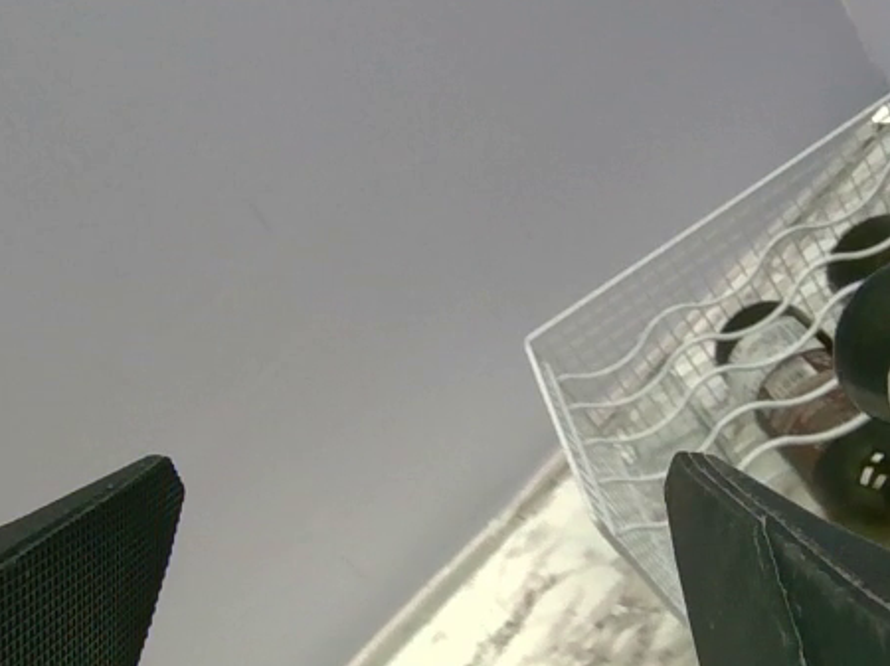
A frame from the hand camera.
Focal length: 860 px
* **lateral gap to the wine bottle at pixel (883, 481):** right: 23 cm
